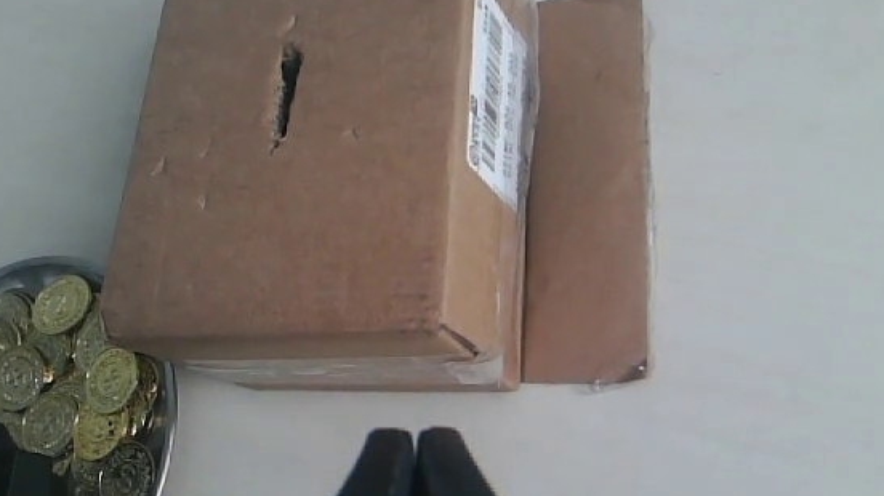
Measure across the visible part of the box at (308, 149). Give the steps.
True size: about 15.3 cm
Endpoints: (136, 146), (528, 153)
Size in the image = sqrt((528 - 136)^2 + (153 - 146)^2) = 392 px
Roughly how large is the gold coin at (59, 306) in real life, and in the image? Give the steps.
True size: about 3.6 cm
Endpoints: (34, 324), (88, 287)
Size in the image = sqrt((88 - 34)^2 + (324 - 287)^2) = 65 px
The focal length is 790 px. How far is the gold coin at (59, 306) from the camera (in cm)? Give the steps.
Distance from the camera = focal length * true size / size in the image = 790 * 3.6 / 65 = 43.8 cm
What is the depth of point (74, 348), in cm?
40.9
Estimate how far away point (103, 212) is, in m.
0.45
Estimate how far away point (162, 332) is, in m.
0.27
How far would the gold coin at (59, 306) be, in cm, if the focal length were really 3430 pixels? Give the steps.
Distance from the camera = focal length * true size / size in the image = 3430 * 3.6 / 65 = 190.0 cm
